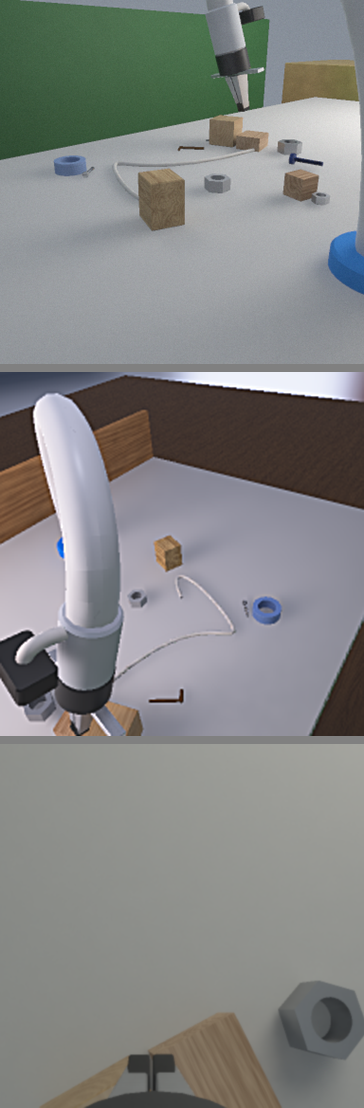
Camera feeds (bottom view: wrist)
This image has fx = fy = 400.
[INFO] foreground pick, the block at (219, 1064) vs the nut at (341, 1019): block
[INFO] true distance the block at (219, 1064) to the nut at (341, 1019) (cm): 8.3
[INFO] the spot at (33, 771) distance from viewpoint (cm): 23.7
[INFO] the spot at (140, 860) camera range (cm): 24.1
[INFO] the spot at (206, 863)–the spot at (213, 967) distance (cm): 6.4
